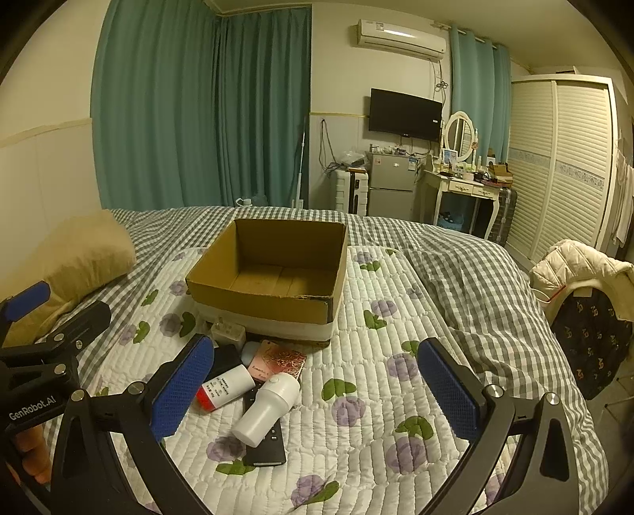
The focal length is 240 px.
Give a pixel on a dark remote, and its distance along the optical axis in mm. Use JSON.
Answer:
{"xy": [264, 444], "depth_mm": 214}

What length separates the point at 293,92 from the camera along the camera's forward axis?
1938 mm

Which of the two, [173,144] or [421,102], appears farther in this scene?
[421,102]

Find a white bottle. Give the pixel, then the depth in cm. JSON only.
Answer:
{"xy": [268, 408], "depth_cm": 23.7}

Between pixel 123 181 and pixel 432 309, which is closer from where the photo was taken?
pixel 432 309

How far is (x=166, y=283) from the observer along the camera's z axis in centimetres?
43.6

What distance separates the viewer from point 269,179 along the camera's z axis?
232.9 centimetres

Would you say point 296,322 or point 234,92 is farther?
point 234,92

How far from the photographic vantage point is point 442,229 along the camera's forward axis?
678mm

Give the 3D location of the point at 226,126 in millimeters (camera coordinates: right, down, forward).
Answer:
(-916, -1408, 2055)

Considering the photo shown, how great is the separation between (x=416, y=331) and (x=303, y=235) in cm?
26.2

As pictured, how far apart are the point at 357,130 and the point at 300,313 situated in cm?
224.6

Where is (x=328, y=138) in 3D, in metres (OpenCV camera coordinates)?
(0.105, -1.224, 2.118)

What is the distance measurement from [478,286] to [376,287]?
0.192m

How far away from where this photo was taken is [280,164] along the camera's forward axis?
7.528ft

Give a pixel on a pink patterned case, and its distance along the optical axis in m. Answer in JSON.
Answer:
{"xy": [277, 363], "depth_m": 0.323}

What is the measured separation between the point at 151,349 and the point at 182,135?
1756mm

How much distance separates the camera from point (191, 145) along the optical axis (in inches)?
63.94

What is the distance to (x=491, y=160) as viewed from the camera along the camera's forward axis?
197.1 centimetres

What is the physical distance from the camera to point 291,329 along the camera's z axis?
332mm
